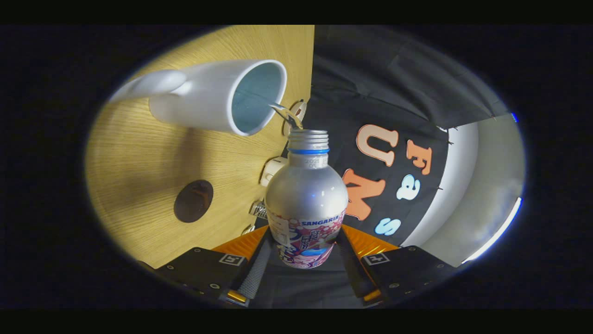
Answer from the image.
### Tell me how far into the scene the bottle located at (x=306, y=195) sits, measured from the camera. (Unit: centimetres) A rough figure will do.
Close to 10 cm.

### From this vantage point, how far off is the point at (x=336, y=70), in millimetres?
The depth is 684 mm.

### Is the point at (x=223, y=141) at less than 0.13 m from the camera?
No.

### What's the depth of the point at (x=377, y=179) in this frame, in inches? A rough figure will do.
Close to 31 in.

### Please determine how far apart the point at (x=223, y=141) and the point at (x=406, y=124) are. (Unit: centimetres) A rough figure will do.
About 103 cm apart.

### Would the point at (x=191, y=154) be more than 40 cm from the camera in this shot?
No.

